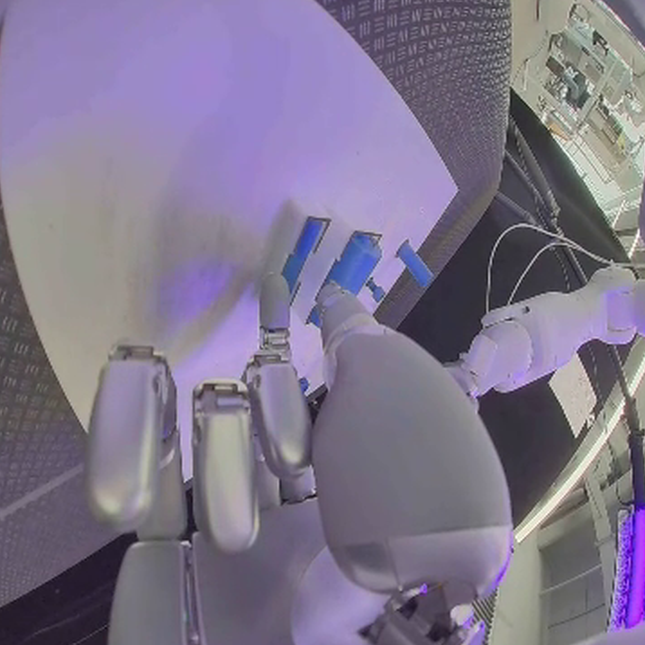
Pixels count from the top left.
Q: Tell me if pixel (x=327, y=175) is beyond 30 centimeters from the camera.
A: nope
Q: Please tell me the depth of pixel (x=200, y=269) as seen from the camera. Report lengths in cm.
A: 10.1
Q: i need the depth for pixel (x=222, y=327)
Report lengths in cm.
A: 13.8
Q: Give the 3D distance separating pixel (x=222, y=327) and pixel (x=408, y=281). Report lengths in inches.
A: 15.3
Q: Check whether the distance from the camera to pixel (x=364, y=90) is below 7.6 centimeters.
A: nope
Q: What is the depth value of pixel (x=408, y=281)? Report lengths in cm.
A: 44.9
